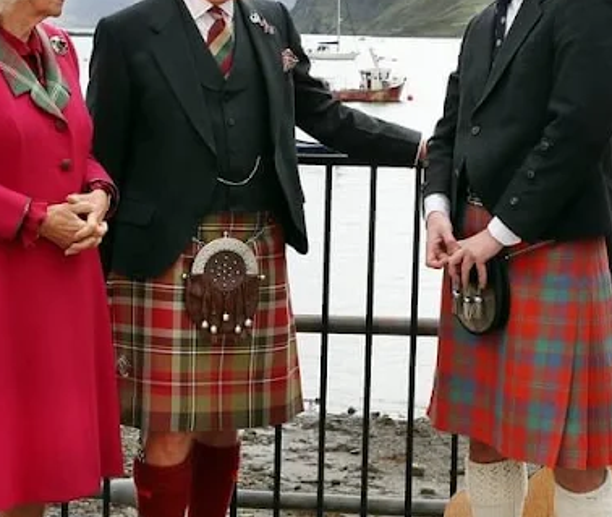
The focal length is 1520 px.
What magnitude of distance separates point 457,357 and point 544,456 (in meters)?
0.33

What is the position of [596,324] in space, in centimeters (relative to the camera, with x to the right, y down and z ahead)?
(59, 13, 309)

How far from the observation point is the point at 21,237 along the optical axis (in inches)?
114

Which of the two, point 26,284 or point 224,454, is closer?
point 26,284

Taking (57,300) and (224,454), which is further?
(224,454)

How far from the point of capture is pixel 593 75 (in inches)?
115

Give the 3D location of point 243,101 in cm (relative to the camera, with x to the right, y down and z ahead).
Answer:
(-13, -34, 329)

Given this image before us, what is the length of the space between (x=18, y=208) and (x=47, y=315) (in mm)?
245

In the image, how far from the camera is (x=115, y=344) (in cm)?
338

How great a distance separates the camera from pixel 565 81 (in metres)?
2.93

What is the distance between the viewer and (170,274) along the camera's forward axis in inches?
129

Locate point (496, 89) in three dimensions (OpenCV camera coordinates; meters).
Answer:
(0.38, -0.34, 3.07)

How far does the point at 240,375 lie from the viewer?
3.37m

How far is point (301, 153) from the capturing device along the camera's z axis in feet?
12.9

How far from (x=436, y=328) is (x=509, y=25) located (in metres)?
1.07

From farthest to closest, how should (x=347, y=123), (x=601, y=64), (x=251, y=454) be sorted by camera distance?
(x=251, y=454)
(x=347, y=123)
(x=601, y=64)

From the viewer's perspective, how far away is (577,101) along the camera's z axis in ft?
9.55

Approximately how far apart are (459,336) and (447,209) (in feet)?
0.91

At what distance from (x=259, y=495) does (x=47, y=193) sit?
5.19 feet

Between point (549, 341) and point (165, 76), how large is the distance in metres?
0.97

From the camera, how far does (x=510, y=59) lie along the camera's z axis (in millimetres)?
3024

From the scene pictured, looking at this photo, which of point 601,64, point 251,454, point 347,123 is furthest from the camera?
point 251,454
